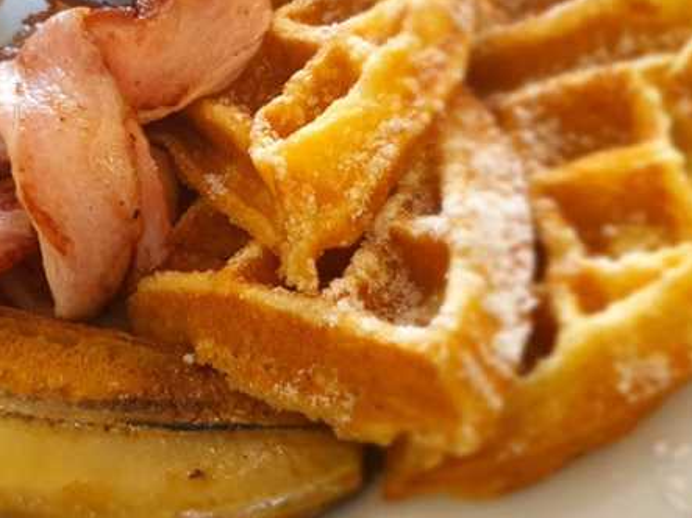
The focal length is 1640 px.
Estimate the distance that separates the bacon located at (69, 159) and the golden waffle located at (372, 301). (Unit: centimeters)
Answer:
The estimated distance from the golden waffle located at (372, 301) to the bacon located at (69, 159) is 6.8 centimeters.
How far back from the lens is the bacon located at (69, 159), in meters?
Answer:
In camera coordinates, the bacon located at (69, 159) has a depth of 0.336 meters.
